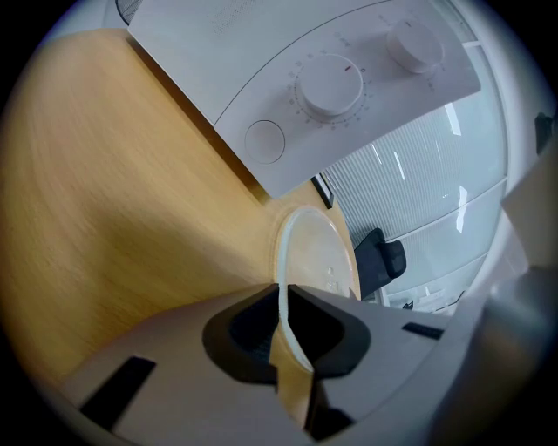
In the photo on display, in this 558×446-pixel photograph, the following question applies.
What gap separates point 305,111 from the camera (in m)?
0.08

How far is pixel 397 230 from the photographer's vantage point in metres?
0.83

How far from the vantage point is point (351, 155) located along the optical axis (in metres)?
0.67

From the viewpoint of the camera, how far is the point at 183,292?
0.06 meters

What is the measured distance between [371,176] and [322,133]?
0.84 metres

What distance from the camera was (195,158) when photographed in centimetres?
10.0

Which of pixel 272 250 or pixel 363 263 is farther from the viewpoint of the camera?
pixel 363 263

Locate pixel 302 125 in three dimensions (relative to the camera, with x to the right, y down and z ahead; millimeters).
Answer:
(17, -73, 85)

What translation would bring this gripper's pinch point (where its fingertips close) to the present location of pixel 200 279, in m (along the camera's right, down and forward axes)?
(-0.059, -0.017, -0.037)

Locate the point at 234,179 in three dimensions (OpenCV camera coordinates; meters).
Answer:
(-0.048, -0.045, 0.129)

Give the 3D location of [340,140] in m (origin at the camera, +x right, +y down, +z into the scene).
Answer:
(0.045, -0.061, 0.084)

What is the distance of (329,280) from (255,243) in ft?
0.48

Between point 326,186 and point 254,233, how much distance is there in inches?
16.58

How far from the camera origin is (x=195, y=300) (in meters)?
0.07

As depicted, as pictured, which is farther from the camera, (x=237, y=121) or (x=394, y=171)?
(x=394, y=171)

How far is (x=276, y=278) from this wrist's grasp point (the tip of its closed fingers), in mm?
17

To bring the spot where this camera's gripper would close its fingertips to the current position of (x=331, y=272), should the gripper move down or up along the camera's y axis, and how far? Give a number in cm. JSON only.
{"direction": "down", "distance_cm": 3.4}

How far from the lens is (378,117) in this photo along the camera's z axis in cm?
6.5

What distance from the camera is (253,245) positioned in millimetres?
117

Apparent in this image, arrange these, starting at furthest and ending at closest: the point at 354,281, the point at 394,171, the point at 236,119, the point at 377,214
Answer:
1. the point at 377,214
2. the point at 394,171
3. the point at 354,281
4. the point at 236,119

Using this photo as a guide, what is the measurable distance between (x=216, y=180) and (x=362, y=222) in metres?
1.03

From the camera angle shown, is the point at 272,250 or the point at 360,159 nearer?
the point at 272,250

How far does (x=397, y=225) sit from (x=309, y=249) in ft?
3.45

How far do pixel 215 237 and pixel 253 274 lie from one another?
43 mm

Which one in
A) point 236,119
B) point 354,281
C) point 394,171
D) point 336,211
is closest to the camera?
point 236,119

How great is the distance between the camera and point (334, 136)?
83 mm

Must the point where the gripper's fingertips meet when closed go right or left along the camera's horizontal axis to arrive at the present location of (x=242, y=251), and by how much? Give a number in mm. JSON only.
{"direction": "left", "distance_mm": 39}
